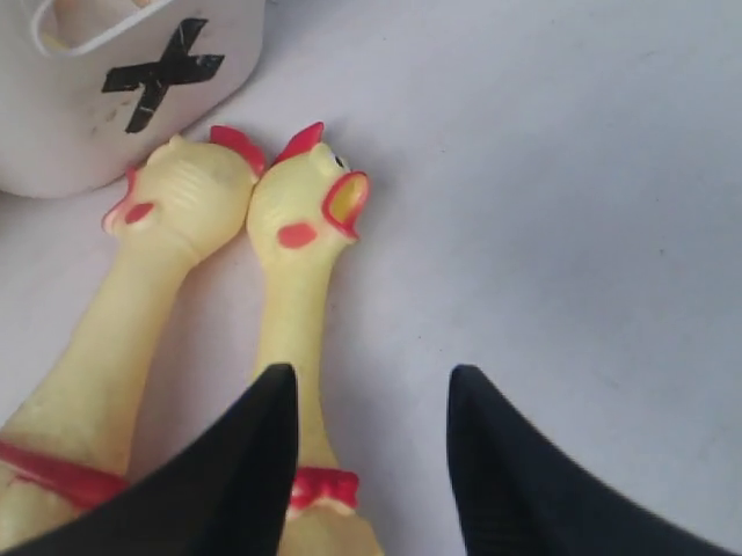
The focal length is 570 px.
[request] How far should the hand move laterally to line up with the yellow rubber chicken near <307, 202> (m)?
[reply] Close to 0.027 meters left.
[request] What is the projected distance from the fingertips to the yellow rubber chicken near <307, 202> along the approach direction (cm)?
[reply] Around 13.0 centimeters forward.
